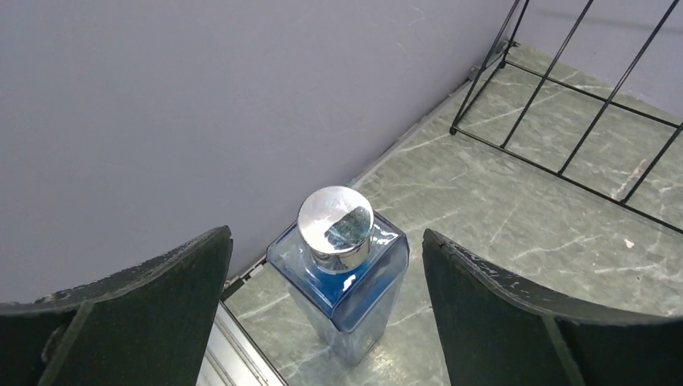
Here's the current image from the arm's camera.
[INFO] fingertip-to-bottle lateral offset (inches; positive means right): 0.2
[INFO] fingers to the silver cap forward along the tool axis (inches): 0.3
